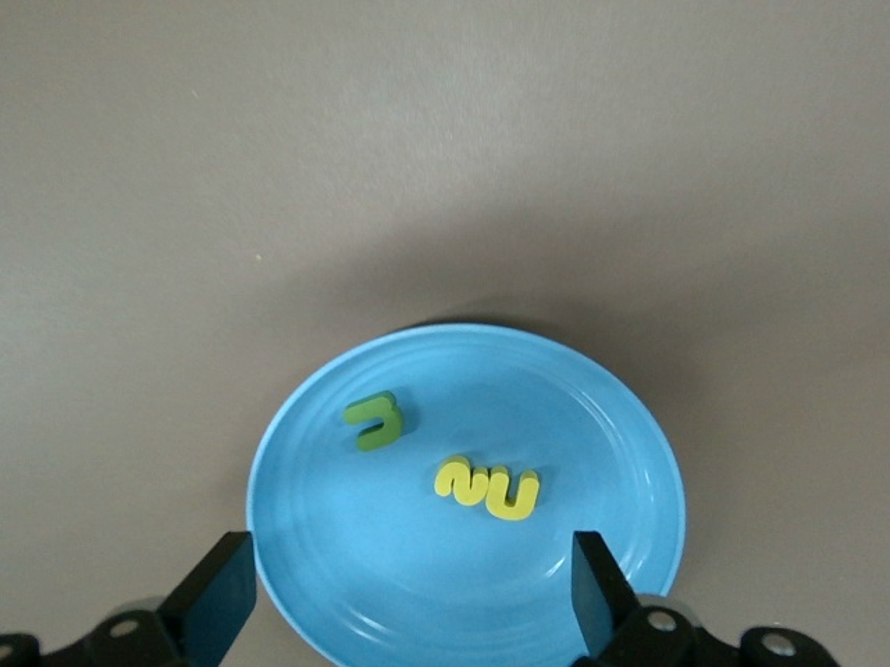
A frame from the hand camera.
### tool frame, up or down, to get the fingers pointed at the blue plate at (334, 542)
Down

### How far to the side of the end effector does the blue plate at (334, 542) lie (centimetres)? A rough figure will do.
Left 5 cm

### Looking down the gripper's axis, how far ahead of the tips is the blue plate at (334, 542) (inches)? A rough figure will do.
4 in

